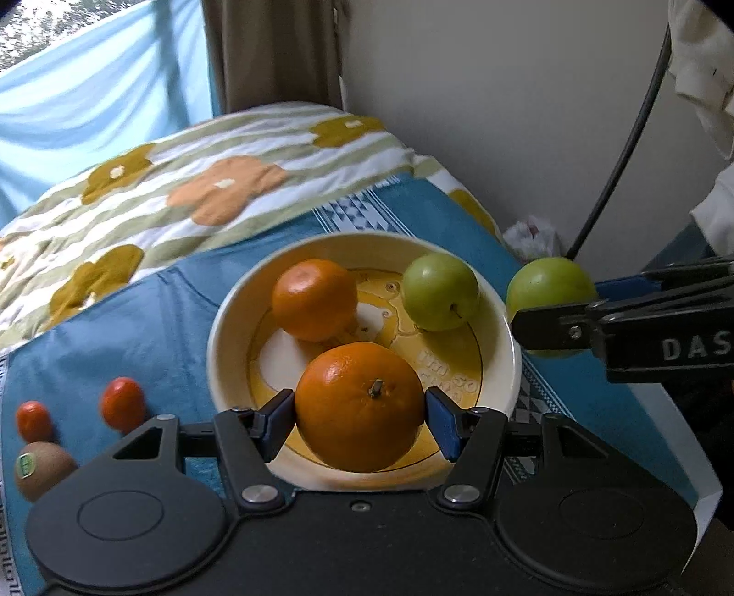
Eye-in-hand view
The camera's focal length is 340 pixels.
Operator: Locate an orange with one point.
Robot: (359, 405)
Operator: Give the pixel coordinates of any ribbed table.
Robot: This photo doesn't show any ribbed table.
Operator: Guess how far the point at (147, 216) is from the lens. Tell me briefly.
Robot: The depth of the point at (147, 216) is 0.646m.
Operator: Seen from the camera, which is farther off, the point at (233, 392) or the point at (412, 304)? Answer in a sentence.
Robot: Of the point at (233, 392) and the point at (412, 304), the one with the larger depth is the point at (412, 304).
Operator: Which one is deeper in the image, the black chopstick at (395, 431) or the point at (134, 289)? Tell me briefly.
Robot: The camera can't see the black chopstick from here.
